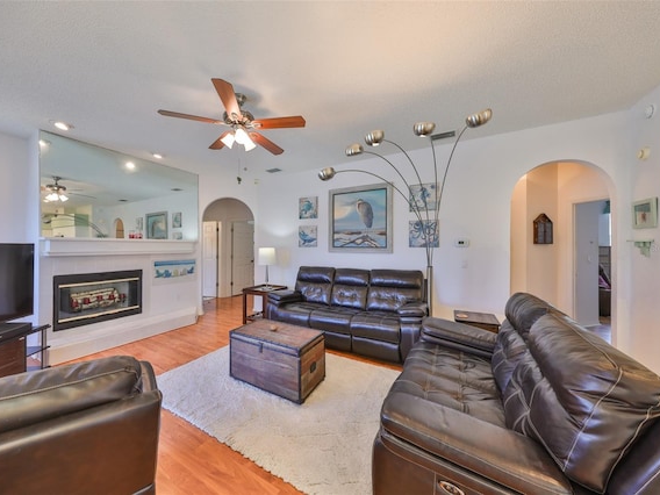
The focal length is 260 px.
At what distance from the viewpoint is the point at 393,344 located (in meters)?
2.89

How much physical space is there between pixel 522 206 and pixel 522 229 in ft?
1.13

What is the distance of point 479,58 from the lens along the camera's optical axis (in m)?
1.92

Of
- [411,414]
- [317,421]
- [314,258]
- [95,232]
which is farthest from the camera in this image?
[314,258]

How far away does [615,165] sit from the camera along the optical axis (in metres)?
2.84

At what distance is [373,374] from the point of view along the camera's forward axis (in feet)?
8.67

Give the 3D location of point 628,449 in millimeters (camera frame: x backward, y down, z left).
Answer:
(-839, 616, -906)

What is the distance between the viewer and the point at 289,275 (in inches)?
190

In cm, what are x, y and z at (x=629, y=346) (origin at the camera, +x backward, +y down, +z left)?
(-279, 101, -302)

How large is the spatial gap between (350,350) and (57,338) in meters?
3.40

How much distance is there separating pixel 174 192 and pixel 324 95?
11.2ft

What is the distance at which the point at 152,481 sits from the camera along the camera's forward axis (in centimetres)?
98

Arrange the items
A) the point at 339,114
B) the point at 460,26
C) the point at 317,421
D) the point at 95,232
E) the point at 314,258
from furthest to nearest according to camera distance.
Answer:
1. the point at 314,258
2. the point at 95,232
3. the point at 339,114
4. the point at 317,421
5. the point at 460,26

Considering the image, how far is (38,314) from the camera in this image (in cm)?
279

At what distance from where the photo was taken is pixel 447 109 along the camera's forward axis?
2627 millimetres

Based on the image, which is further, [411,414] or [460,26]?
[460,26]

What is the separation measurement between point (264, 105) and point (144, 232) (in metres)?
2.98

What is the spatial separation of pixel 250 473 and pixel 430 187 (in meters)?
3.59

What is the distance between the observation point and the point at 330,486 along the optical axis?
4.72ft

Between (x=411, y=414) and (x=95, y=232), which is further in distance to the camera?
(x=95, y=232)

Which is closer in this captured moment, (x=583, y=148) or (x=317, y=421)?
(x=317, y=421)

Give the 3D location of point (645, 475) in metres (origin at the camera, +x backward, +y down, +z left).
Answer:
(-0.79, 0.66, -0.90)

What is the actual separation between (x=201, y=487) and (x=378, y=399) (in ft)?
4.52
